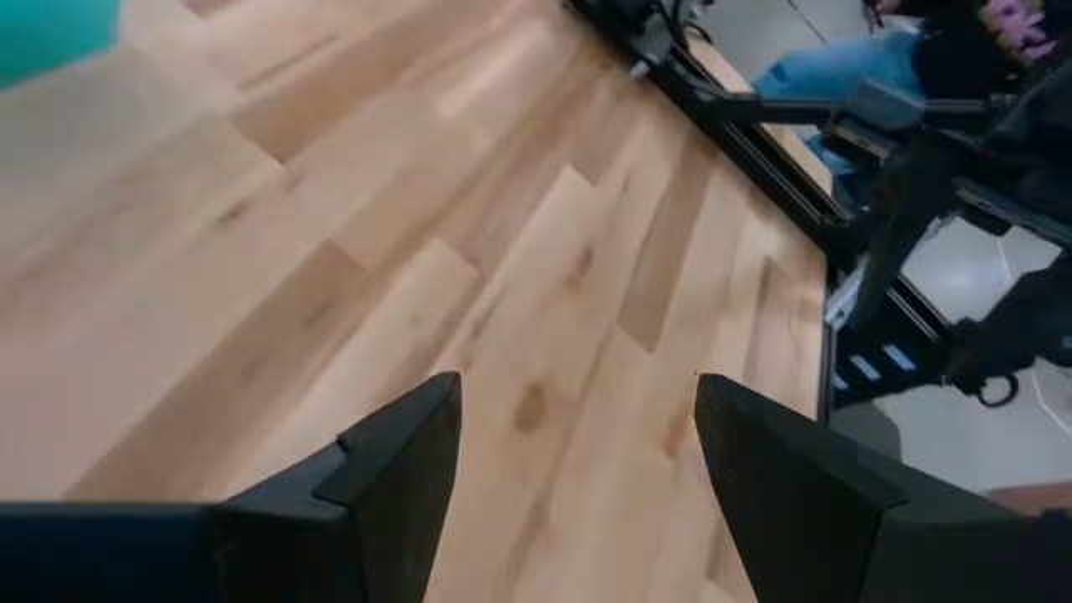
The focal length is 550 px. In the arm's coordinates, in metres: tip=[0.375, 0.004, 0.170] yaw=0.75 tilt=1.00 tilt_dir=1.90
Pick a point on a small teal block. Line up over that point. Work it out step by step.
Small teal block: pixel (54, 30)
Where the gripper would land: (346, 521)
Offset right in the image ≈ -0.168 m
Offset up in the image ≈ 0.185 m
Image right, in the arm's axes = (cos(yaw), sin(yaw)) = (cos(0.75), sin(0.75)) = (0.732, 0.682)
Image up, in the arm's axes = (-sin(yaw), cos(yaw)) = (-0.682, 0.732)
Move = offset right × image right + offset up × image up = -0.168 × (0.732, 0.682) + 0.185 × (-0.682, 0.732) = (-0.249, 0.021) m
New position = tip + move = (0.375, 0.004) + (-0.249, 0.021) = (0.126, 0.025) m
Length of the move = √((-0.249)² + 0.021²) = 0.250 m
Lined up already (within 0.02 m)? 0.250 ≥ 0.02, so no
